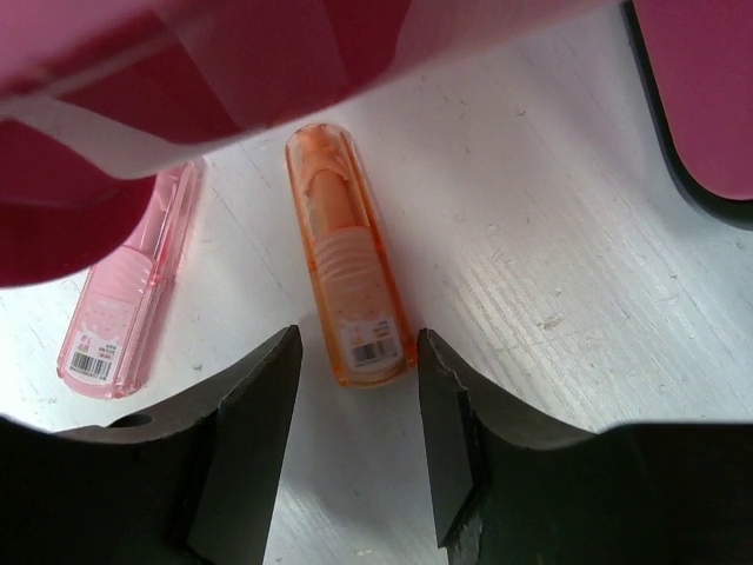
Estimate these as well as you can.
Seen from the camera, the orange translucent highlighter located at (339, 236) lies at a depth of 14 cm.
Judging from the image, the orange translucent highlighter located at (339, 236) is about 8 cm long.
